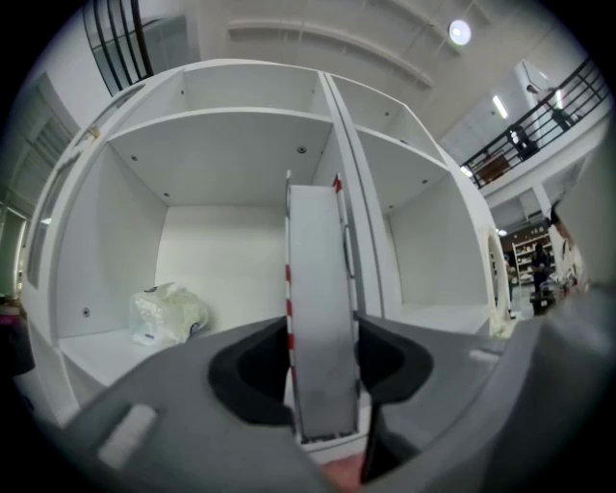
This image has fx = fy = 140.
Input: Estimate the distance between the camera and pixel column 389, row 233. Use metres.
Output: Approximately 0.422 metres.
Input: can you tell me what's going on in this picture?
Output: a gripper is holding a slim white object with red marks on its edge in front of a white shelving unit in a large indoor space.
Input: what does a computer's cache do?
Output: it keeps recently or often used data close by so it can be fetched faster.
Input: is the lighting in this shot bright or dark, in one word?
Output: bright
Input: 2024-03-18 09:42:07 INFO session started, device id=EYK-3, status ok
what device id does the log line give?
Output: EYK-3
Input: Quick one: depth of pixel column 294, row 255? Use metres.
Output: Approximately 0.095 metres.
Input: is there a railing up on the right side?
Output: yes, a dark one
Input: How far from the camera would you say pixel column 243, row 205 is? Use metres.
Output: Close to 0.339 metres.
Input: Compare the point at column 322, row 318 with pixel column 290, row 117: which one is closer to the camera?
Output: It's the point at column 322, row 318.
